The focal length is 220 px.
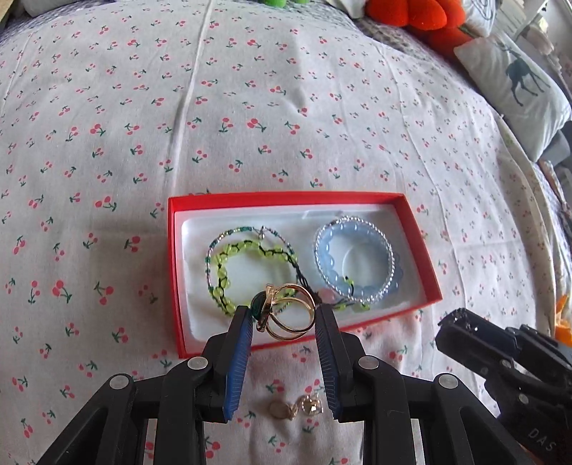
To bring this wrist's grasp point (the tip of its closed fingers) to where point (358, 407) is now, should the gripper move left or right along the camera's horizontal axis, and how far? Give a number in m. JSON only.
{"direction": "right", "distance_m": 0.021}

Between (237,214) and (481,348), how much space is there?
0.173m

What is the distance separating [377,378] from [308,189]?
7.61 inches

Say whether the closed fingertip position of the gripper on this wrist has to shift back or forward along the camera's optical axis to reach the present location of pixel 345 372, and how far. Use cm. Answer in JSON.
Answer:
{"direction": "back", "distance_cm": 5.9}

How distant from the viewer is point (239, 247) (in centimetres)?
16.1

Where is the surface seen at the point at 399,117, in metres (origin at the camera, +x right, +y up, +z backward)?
(0.171, 0.183, -0.334)

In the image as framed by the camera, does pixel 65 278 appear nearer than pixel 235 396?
No

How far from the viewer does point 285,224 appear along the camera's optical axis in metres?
0.177

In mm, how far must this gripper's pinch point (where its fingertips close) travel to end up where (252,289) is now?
31

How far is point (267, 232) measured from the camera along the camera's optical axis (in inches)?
6.74

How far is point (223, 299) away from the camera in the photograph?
14.3 centimetres

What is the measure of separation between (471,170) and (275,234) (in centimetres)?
37.8

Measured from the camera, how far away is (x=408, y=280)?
18.6cm

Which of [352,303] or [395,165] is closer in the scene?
[352,303]

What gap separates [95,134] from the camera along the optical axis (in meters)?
0.186

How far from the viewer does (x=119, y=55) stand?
215 mm

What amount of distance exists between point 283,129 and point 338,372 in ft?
0.743

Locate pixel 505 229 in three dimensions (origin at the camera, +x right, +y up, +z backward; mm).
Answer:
(359, 18, -316)

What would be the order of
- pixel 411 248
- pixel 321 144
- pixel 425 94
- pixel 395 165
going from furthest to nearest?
pixel 425 94 > pixel 395 165 > pixel 321 144 > pixel 411 248

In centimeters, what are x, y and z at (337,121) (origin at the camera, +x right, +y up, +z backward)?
(6.1, 14.1, -28.5)

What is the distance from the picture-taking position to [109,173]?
180mm

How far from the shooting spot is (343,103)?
300 mm

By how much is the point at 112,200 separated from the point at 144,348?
11.6 centimetres

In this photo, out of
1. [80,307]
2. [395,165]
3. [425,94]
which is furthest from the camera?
[425,94]

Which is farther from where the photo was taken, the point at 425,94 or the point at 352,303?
the point at 425,94

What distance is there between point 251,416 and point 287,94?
318mm

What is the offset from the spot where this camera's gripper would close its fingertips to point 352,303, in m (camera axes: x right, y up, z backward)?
(0.044, -0.007, -0.034)
